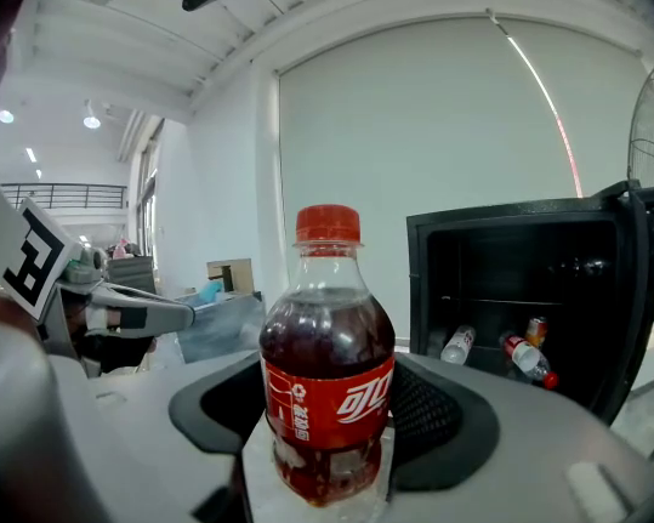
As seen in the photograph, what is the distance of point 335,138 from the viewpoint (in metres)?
1.006

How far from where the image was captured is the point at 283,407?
0.234ft

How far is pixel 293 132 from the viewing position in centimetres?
114.1

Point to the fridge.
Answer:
(528, 288)

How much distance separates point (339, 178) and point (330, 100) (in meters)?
0.588

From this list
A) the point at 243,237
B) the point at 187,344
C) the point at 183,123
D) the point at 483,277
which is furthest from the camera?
the point at 183,123

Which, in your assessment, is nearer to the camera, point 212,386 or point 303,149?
point 212,386

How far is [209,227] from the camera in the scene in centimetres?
134.6

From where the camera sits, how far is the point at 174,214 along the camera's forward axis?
1715 millimetres

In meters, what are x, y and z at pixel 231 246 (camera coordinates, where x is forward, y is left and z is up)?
(1.221, 0.686, 0.104)

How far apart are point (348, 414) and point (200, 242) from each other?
1.790 m

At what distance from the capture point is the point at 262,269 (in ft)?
3.595

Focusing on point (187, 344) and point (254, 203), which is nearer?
point (187, 344)

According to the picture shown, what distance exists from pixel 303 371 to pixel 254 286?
1131mm

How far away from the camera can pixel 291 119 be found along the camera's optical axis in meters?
1.135

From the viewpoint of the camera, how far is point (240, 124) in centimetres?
111.0

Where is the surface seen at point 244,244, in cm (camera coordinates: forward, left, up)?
(115.2, 54.8, 11.3)

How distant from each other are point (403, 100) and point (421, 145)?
0.314m

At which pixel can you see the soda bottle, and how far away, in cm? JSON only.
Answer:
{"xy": [328, 370], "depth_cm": 6.6}
